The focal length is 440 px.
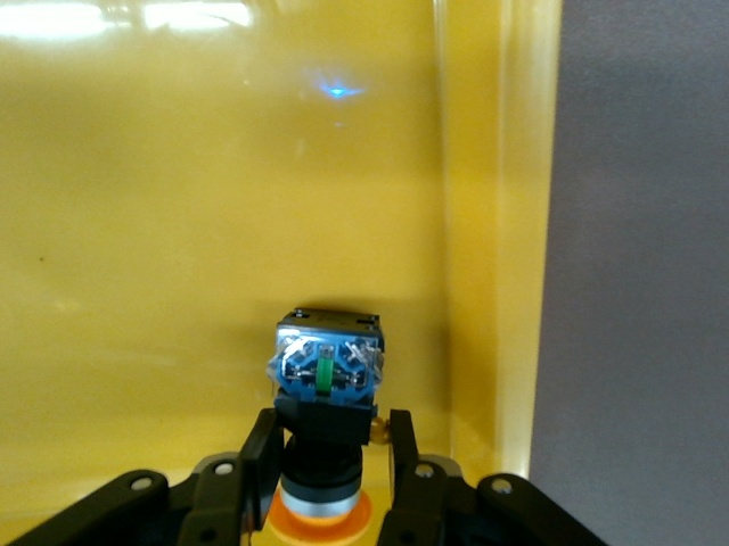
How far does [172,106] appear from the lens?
13.6 cm

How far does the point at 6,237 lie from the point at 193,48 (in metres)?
0.095

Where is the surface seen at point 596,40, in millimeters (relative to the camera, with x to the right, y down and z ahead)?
(69, -71, 132)

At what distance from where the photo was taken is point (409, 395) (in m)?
0.187

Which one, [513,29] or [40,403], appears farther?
[40,403]

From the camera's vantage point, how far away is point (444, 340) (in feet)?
0.577

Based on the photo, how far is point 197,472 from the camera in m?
0.121

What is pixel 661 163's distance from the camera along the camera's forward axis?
14.8 cm

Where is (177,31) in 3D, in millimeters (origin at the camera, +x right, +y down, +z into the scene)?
(-56, -71, 128)

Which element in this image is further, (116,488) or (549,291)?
(549,291)

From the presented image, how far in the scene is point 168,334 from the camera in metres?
0.171

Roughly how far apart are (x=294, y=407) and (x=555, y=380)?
0.363ft

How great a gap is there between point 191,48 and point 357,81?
0.164 feet

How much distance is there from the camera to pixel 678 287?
0.167 metres

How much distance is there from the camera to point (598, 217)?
155 mm

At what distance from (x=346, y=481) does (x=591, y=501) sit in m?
0.144

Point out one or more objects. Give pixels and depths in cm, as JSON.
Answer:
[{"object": "yellow tray", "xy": [171, 205], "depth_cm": 14.9}, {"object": "yellow button", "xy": [328, 364], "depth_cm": 14.8}]

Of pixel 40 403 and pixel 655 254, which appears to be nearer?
pixel 655 254
